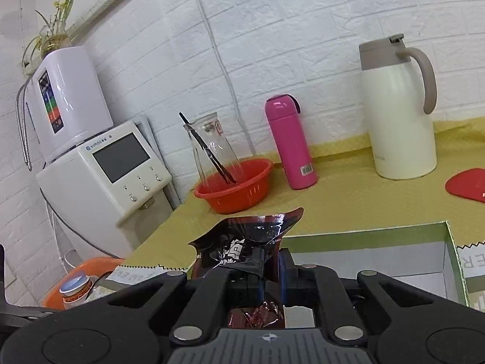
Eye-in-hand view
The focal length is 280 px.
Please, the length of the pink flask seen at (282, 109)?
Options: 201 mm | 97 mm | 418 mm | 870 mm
201 mm
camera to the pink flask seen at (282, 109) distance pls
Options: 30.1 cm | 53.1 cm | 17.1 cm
53.1 cm
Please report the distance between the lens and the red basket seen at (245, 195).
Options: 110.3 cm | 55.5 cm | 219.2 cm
55.5 cm
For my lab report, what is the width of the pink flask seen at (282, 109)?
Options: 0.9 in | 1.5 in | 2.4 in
2.4 in
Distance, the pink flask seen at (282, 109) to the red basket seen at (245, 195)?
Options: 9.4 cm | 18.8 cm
18.8 cm
